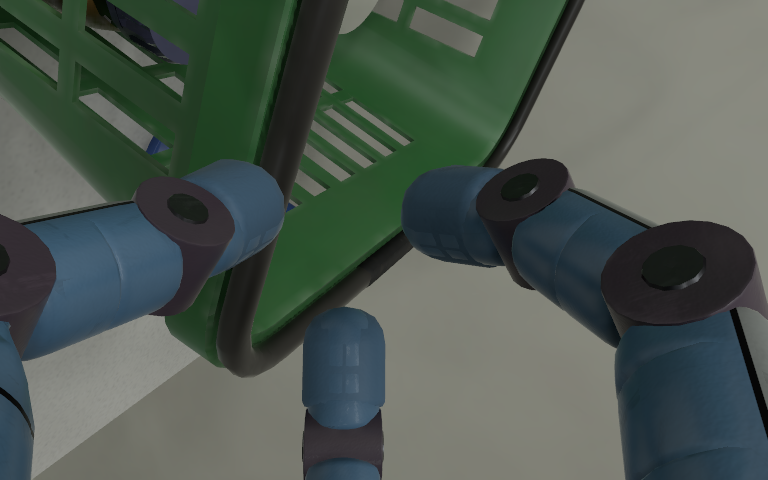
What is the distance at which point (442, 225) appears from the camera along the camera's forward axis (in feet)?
0.386

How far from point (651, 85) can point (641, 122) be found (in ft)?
0.102

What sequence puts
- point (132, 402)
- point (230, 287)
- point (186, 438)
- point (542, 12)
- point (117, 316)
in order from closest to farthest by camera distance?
point (117, 316) < point (230, 287) < point (542, 12) < point (132, 402) < point (186, 438)

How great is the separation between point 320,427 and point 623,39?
1.616 feet

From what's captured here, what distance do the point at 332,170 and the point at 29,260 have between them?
64.0cm

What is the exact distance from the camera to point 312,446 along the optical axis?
134 mm

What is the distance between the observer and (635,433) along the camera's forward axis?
6.8 cm

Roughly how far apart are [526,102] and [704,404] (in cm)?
37.1

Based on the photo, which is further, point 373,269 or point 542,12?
point 542,12

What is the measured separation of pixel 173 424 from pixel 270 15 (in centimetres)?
98.7

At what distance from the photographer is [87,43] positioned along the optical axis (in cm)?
19.8

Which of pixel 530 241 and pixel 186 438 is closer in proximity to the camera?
pixel 530 241

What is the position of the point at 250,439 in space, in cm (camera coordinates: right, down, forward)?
(-19.1, 28.6, 94.6)

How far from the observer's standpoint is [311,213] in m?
0.292

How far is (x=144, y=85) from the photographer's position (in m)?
0.189

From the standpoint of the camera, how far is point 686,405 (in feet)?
0.210

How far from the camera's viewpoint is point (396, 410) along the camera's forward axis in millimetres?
796

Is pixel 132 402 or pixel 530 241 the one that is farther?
pixel 132 402

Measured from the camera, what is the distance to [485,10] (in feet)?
1.894

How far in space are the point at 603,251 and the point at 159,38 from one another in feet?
0.678

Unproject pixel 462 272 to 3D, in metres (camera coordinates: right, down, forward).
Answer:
(0.081, 0.034, 0.684)

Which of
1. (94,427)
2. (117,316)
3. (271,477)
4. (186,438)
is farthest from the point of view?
(186,438)

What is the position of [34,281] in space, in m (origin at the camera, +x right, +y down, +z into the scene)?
(-0.040, 0.005, 0.075)
